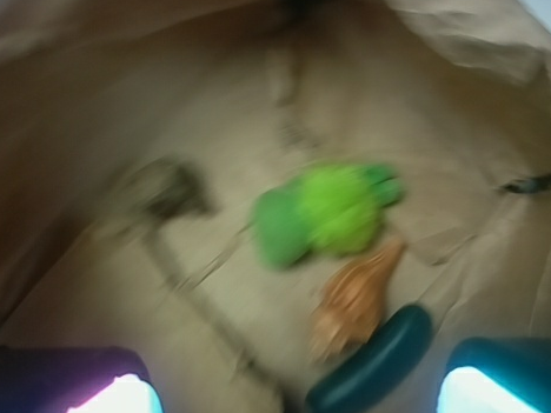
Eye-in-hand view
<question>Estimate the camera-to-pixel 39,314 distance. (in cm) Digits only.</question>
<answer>20.6</answer>
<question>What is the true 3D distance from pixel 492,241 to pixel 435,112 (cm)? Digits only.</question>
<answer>7.6</answer>
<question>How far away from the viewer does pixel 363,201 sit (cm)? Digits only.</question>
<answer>17.8</answer>
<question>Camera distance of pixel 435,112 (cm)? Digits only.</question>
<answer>21.1</answer>
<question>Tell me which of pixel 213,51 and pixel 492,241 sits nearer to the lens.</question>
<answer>pixel 492,241</answer>
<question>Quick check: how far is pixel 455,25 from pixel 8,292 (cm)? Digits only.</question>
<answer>24.0</answer>
